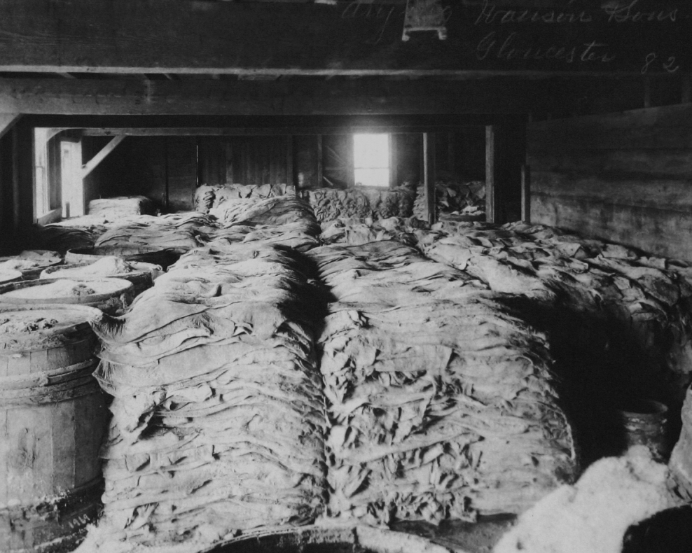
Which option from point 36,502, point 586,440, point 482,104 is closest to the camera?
point 36,502

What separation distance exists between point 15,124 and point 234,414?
254 inches

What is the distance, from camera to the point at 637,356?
4.47 meters

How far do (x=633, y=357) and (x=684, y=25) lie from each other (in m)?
2.16

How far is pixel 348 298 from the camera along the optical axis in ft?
12.4

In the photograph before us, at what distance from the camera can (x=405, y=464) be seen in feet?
10.8

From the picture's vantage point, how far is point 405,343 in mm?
3299

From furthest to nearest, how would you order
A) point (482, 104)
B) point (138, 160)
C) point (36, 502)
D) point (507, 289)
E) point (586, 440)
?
point (138, 160) → point (482, 104) → point (507, 289) → point (586, 440) → point (36, 502)

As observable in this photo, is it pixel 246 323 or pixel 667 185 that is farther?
pixel 667 185

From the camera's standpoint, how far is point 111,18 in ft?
11.0

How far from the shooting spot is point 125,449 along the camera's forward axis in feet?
10.7

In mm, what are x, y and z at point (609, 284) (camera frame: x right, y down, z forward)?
(1882, 58, 4664)

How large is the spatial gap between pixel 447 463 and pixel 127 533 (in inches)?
66.6

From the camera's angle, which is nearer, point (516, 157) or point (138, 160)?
point (516, 157)

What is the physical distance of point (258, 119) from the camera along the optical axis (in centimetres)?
928

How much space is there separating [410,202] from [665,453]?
561 inches

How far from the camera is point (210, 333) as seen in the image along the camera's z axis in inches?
124

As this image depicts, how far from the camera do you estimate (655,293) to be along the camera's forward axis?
15.1ft

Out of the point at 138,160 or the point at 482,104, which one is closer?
the point at 482,104

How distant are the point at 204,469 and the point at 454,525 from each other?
136 centimetres

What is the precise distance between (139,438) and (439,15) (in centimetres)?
274

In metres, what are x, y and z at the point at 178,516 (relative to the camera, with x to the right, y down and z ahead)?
(-0.87, 1.25, 3.30)

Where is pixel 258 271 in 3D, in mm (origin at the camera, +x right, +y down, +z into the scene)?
(-565, -29, 4087)
